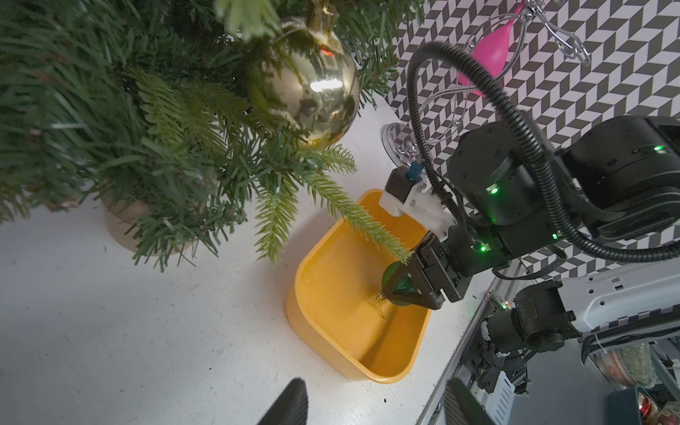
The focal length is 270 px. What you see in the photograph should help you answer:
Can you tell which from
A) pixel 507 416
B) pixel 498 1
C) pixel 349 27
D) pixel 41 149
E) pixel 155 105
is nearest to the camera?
pixel 41 149

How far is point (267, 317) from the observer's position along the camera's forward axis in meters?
0.305

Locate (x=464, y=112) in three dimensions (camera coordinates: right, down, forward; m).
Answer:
(0.305, -0.225, 0.649)

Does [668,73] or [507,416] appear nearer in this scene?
[507,416]

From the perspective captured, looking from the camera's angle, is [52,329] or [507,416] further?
[507,416]

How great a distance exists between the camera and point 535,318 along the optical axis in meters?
0.357

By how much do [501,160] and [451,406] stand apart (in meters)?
0.172

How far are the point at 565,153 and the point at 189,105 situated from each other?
0.268 meters

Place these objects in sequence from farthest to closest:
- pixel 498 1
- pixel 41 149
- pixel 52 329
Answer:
pixel 498 1 > pixel 52 329 > pixel 41 149

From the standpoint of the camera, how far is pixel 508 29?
538mm

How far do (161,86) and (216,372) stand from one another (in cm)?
23.9

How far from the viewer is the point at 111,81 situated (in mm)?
103

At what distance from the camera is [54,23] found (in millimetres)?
94

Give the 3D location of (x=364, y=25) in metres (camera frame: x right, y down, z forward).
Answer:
(0.013, -0.086, 0.137)

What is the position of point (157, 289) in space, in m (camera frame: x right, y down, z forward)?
(-0.177, 0.072, 0.268)

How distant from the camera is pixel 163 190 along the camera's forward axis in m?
0.103

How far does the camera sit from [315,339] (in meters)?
0.278

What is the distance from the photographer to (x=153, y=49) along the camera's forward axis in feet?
0.407

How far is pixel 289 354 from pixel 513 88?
65.8cm

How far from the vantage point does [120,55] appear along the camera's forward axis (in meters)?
0.108

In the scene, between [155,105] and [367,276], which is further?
[367,276]

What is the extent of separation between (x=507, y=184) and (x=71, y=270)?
14.64 inches

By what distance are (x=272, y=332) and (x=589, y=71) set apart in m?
0.699
